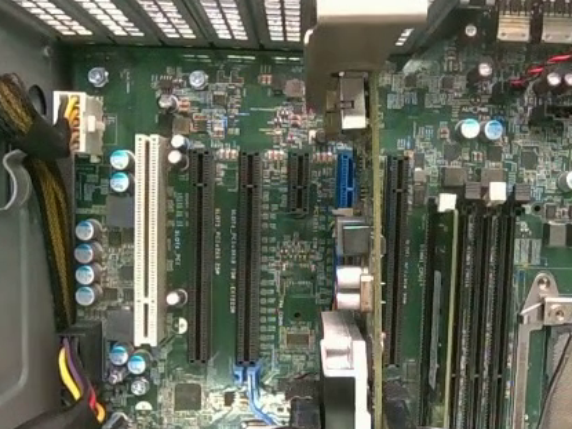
distance camera the spot at <567, 277>
Measure in centimetres. Number only.
Answer:
23.0
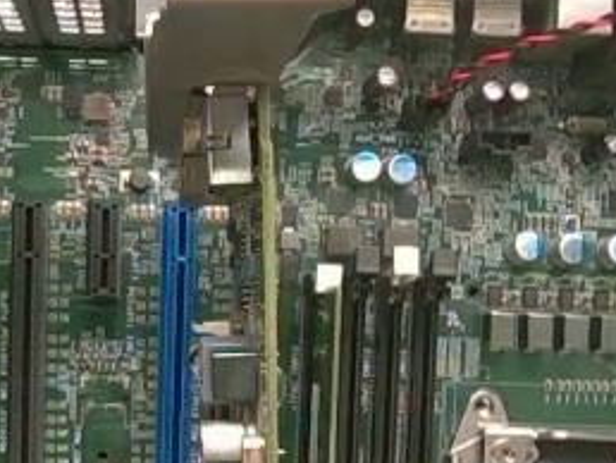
distance camera the spot at <536, 254>
Measure in centimetres. Number only.
Answer:
27.2
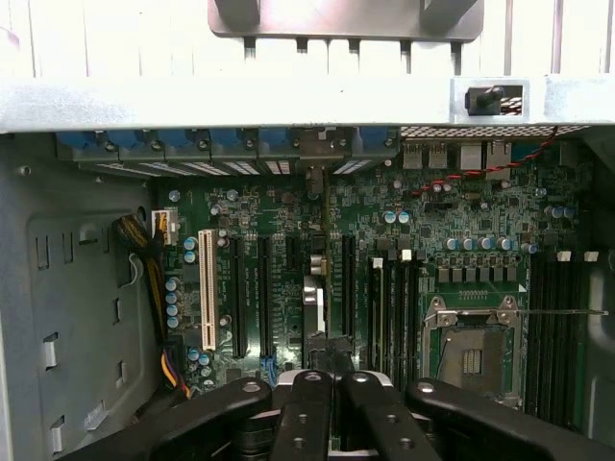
distance camera the spot at <386, 168>
Measure in centimetres. Number only.
Answer:
27.5
